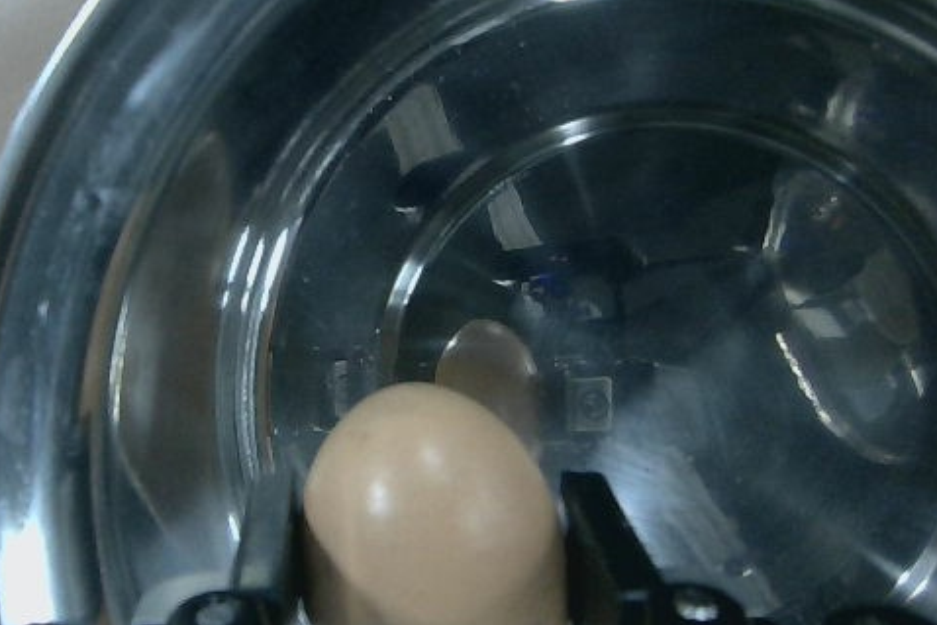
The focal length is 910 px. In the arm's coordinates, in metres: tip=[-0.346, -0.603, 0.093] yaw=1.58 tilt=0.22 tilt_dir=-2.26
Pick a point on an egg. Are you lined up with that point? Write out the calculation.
Egg: at (432, 520)
Where the gripper would land: (426, 530)
Offset right in the picture ~ 0.003 m
Offset up in the picture ~ 0.010 m
Picture right, in the arm's axes = (cos(yaw), sin(yaw)) = (cos(1.58), sin(1.58)) = (-0.009, 1.000)
Picture up, in the arm's axes = (-sin(yaw), cos(yaw)) = (-1.000, -0.009)
Move = offset right * picture right + offset up * picture up = 0.003 * (-0.009, 1.000) + 0.010 * (-1.000, -0.009) = (-0.010, 0.003) m
New position = tip + move = (-0.346, -0.603) + (-0.010, 0.003) = (-0.356, -0.600) m
Length of the move = sqrt((-0.010)**2 + 0.003**2) = 0.010 m
Lined up (within 0.02 m)? 0.010 < 0.02, so yes
